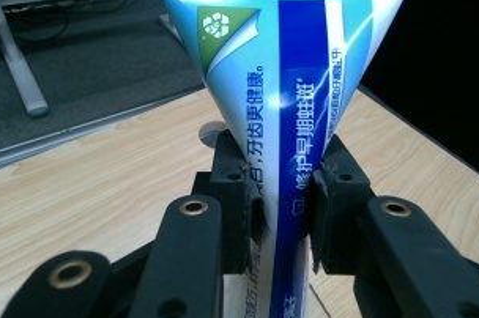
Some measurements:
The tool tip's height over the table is 236mm.
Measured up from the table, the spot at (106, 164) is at 0mm.
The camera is 322mm above the table.
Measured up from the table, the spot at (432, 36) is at 60mm.
